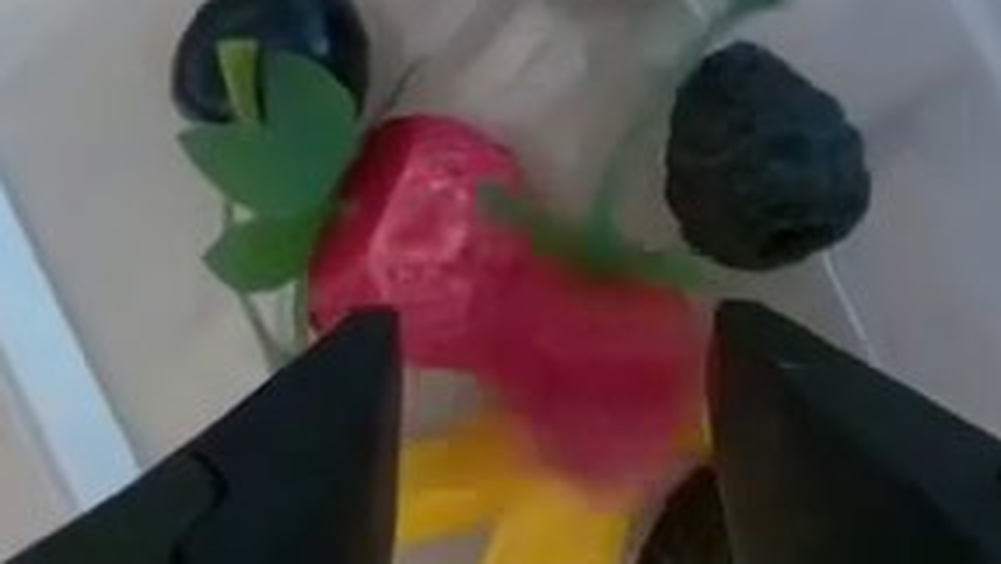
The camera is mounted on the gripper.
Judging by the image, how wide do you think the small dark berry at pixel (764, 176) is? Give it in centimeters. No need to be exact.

2 cm

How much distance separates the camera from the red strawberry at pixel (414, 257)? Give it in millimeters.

137 mm

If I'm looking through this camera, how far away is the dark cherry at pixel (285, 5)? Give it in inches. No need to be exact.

6 in

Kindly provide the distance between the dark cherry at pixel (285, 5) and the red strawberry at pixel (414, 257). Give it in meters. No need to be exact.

0.04 m

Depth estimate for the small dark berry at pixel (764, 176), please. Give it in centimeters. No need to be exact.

13 cm

